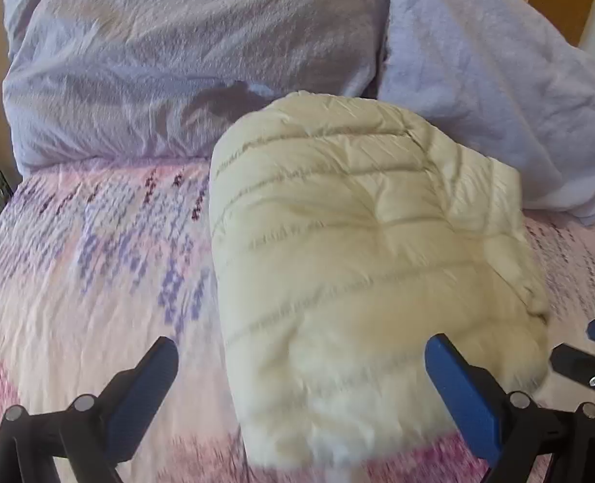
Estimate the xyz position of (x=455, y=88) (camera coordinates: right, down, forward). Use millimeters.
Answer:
(183, -183, 280)

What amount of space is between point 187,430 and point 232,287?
11.9 cm

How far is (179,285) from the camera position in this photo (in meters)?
0.254

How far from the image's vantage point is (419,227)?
196mm

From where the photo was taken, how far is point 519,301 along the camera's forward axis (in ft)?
0.566

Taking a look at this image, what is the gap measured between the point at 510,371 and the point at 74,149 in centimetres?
53.4

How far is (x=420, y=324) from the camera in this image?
143 millimetres

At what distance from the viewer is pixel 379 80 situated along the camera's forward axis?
33.1 cm

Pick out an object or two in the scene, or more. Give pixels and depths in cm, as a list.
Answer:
- cream quilted jacket [367, 260]: 17.0 cm
- bed [77, 308]: 22.2 cm

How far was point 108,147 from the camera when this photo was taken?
1.056 ft

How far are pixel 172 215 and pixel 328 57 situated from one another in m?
0.249

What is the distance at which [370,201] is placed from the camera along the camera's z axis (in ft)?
0.684

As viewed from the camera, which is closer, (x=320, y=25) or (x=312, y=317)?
(x=312, y=317)

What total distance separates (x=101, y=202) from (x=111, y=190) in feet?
0.074

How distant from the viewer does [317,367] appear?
0.472 ft

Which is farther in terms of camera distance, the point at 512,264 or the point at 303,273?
the point at 512,264

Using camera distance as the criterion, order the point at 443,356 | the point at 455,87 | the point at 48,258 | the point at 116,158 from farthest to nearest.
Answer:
1. the point at 116,158
2. the point at 455,87
3. the point at 48,258
4. the point at 443,356

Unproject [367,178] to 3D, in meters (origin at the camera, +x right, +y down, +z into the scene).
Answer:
(0.052, -0.048, 0.216)
